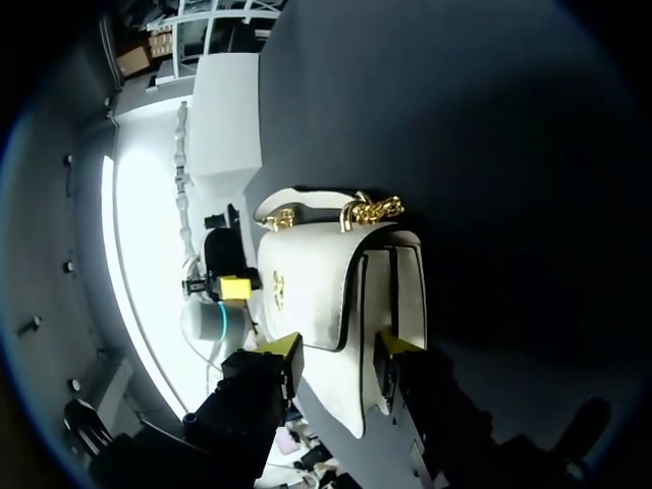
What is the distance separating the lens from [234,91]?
1.038 ft

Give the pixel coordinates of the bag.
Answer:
(315,285)

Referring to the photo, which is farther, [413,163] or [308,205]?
[308,205]

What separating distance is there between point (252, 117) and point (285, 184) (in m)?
0.215

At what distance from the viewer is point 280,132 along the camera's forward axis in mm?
270

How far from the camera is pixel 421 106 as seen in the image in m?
0.091

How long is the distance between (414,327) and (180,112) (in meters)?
2.503

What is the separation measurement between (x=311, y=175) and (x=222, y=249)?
0.205 meters

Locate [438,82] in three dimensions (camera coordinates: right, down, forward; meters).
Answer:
(0.052, -0.088, 0.076)

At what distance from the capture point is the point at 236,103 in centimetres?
32.6

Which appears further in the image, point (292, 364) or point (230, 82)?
point (230, 82)

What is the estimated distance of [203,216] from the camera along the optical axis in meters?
1.858

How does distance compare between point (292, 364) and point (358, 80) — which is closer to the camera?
point (292, 364)

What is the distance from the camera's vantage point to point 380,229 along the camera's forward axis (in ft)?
0.346

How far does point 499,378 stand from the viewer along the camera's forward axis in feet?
0.252

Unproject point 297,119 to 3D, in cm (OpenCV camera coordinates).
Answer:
(-4.6, -15.7, 21.6)

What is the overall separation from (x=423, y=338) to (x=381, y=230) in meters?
0.067

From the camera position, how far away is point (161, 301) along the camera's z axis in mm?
1782
